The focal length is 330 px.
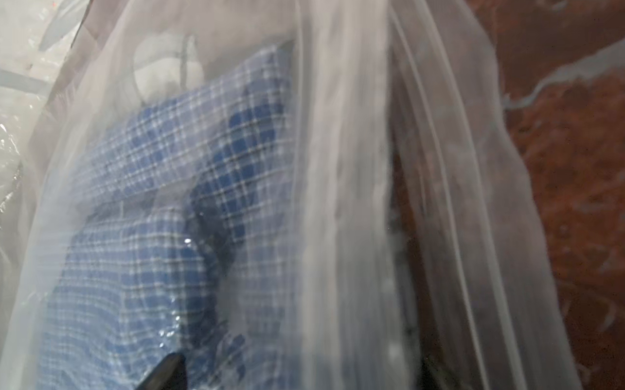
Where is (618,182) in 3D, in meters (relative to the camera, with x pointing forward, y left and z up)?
(0.075, -0.068, 0.003)

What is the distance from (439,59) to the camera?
0.310ft

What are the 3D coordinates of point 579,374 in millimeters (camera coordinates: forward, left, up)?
(80, -62, -39)

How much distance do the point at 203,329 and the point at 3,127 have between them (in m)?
0.369

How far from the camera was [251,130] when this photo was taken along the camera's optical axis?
0.103 metres

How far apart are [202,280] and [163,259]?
0.014 metres

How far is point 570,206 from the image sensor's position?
3.15 inches

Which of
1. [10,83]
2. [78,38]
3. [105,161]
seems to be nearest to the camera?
[105,161]

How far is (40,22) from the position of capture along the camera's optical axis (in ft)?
0.833

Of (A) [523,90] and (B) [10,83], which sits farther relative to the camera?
(B) [10,83]

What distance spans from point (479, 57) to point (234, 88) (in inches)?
2.86

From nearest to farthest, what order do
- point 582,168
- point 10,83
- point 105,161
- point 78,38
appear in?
point 582,168, point 105,161, point 78,38, point 10,83

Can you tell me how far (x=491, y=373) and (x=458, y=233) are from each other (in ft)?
0.114

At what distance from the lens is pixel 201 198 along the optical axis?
0.349 feet

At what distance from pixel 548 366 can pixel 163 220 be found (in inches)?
4.41

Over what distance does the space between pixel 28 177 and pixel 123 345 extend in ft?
1.047

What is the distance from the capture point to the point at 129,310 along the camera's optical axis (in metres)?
0.109

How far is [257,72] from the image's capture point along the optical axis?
0.338ft

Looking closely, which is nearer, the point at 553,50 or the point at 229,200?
the point at 553,50

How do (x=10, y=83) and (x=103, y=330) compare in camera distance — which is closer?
(x=103, y=330)

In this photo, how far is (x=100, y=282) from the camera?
0.123m

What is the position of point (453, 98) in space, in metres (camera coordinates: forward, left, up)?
(0.093, -0.040, 0.026)

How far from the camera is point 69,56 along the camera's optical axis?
0.868ft
